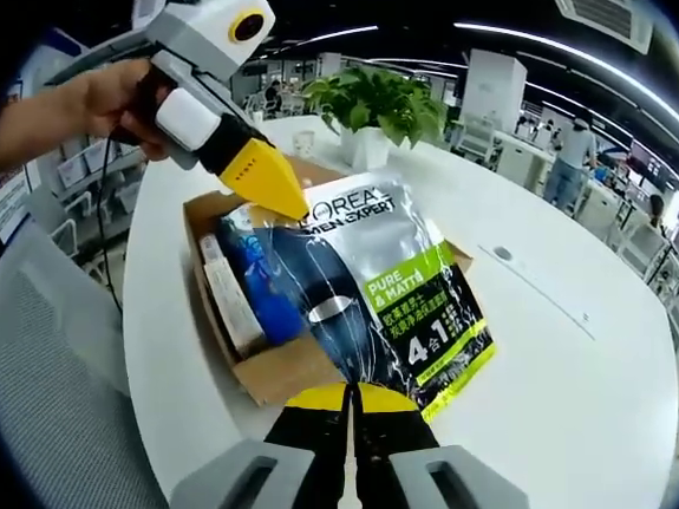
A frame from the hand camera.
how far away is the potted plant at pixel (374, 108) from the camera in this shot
About 53.5 cm
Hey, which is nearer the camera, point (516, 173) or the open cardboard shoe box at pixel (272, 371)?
The open cardboard shoe box at pixel (272, 371)
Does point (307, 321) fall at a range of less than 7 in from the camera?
Yes
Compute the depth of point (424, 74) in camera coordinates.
About 469.6 cm
